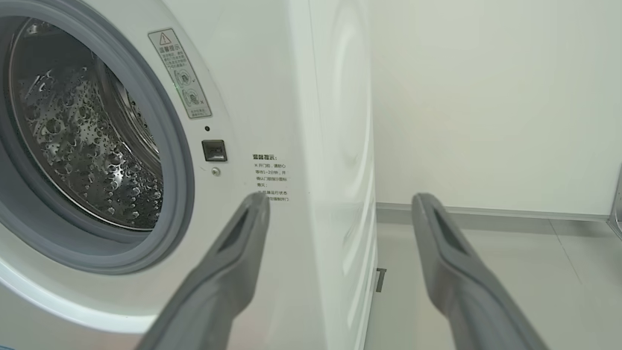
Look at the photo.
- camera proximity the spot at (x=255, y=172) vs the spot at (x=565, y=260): The spot at (x=255, y=172).
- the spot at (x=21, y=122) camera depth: 0.498 meters.
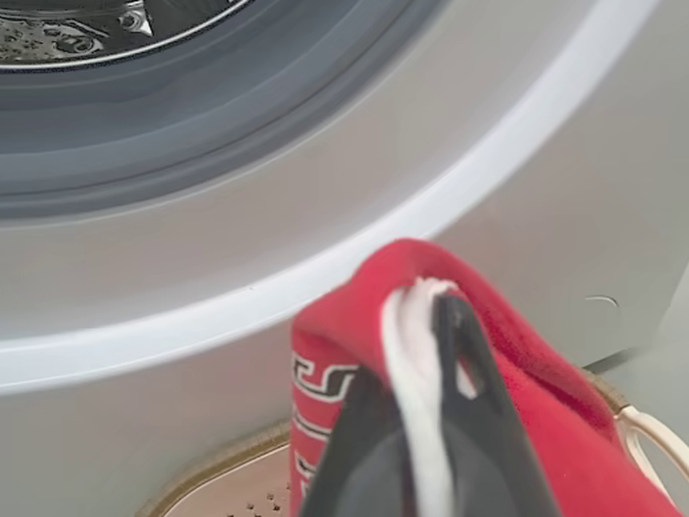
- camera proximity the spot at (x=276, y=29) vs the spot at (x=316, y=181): The spot at (x=276, y=29).
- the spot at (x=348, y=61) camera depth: 0.248 meters.
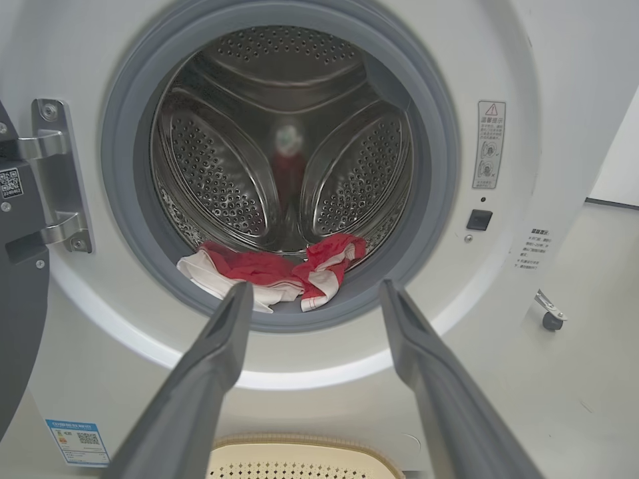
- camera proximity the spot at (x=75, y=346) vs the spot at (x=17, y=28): The spot at (x=17, y=28).
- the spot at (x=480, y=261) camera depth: 0.327 meters.
